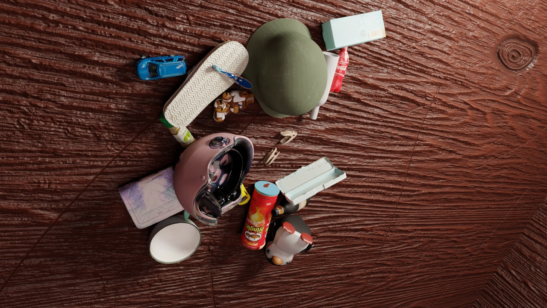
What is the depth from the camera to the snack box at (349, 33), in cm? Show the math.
Edges: (322, 36), (384, 23)
True span across the line of sight: about 17.3 cm
Span in the image = sqrt((384 - 322)^2 + (36 - 23)^2) = 63 px
Focal length: about 390 px
Depth = focal length * true span / span in the image = 390 * 17.3 / 63 = 107.1 cm
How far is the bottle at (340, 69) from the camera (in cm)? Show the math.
Edges: (346, 47), (335, 92)
True span across the line of sight: about 13.6 cm
Span in the image = sqrt((346 - 335)^2 + (92 - 47)^2) = 46 px
Depth = focal length * true span / span in the image = 390 * 13.6 / 46 = 115.3 cm
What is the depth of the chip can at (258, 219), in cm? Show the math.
Edges: (268, 181), (250, 249)
True span across the line of sight: about 22.7 cm
Span in the image = sqrt((268 - 250)^2 + (249 - 181)^2) = 70 px
Depth = focal length * true span / span in the image = 390 * 22.7 / 70 = 126.5 cm
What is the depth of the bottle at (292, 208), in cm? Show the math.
Edges: (272, 209), (308, 203)
True span across the line of sight: about 11.7 cm
Span in the image = sqrt((308 - 272)^2 + (209 - 203)^2) = 36 px
Depth = focal length * true span / span in the image = 390 * 11.7 / 36 = 126.8 cm
